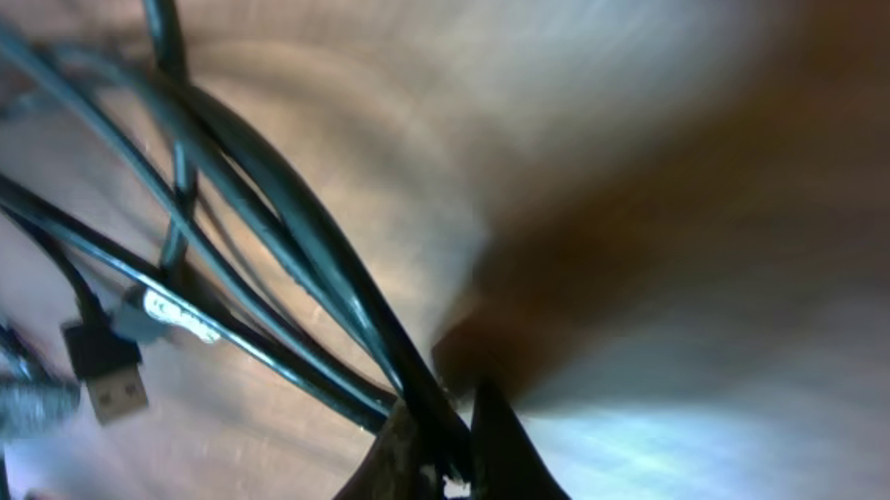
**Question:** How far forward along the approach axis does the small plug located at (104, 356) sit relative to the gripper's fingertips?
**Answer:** About 1.5 in

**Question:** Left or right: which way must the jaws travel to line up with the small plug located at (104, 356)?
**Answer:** Left

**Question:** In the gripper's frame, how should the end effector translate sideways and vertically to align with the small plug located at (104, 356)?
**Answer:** 3.9 in left, 0.8 in down

